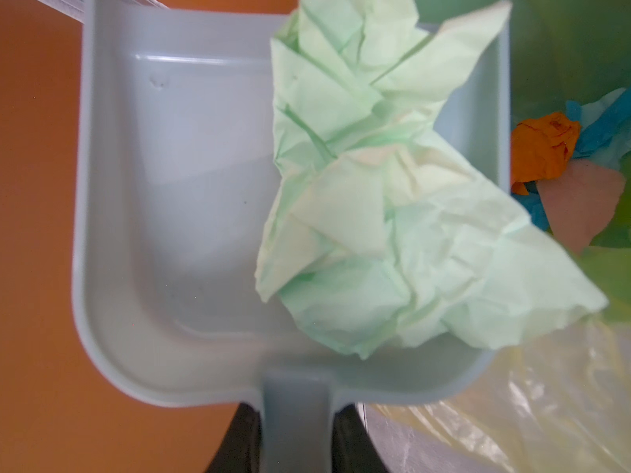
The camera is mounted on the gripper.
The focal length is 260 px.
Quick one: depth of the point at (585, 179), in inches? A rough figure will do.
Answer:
10 in
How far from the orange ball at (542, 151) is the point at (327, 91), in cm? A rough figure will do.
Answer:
28 cm
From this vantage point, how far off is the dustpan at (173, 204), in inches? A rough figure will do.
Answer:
4 in
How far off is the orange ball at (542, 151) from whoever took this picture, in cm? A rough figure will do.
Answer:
26 cm
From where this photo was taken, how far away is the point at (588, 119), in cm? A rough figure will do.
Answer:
26 cm
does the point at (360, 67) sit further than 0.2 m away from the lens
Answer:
no
